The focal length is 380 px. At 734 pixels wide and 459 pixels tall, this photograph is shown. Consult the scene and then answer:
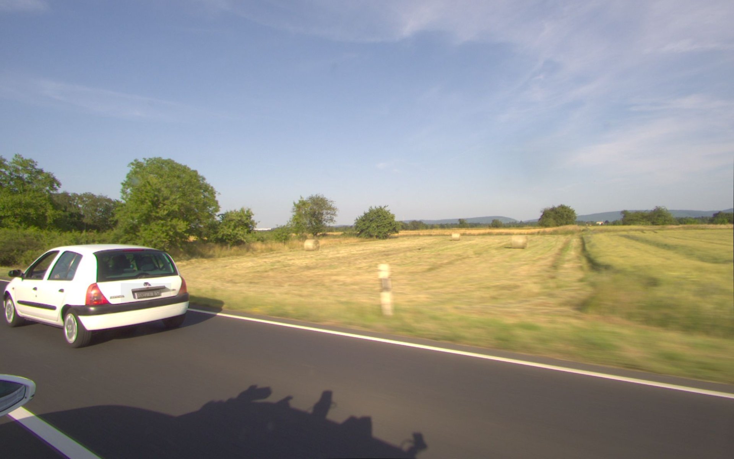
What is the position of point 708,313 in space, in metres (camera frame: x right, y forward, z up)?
(6.47, 7.12, -1.39)

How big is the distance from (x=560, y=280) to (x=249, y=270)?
16919 millimetres

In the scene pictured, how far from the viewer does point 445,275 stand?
58.8 feet

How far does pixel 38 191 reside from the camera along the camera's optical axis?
33.2 meters

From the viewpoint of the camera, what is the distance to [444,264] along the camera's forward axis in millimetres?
23393

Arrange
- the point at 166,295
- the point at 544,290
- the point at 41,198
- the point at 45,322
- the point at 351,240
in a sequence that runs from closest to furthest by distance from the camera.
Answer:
the point at 166,295
the point at 45,322
the point at 544,290
the point at 41,198
the point at 351,240

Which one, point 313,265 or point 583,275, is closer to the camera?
point 583,275

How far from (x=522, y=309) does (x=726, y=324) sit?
375cm

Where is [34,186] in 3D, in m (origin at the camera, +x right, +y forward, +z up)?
(-29.28, 33.05, 4.23)

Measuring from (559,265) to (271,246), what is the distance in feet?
108

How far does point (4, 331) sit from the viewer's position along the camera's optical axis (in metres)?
6.05

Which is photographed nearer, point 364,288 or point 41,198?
point 364,288

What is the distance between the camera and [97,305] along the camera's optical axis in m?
4.77

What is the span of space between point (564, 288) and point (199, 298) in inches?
440

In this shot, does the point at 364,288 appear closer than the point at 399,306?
No

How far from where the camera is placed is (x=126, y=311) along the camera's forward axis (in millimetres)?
4706

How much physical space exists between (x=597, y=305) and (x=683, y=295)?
5.87 ft

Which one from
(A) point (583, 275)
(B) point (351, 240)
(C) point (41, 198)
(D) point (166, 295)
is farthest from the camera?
(B) point (351, 240)

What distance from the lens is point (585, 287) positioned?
12137mm

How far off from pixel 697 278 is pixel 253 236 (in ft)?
147

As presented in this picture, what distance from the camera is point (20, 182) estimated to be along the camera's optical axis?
32.6 m

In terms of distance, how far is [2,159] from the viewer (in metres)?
32.0

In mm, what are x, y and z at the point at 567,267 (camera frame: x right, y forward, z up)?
(11216, 21048, -1648)
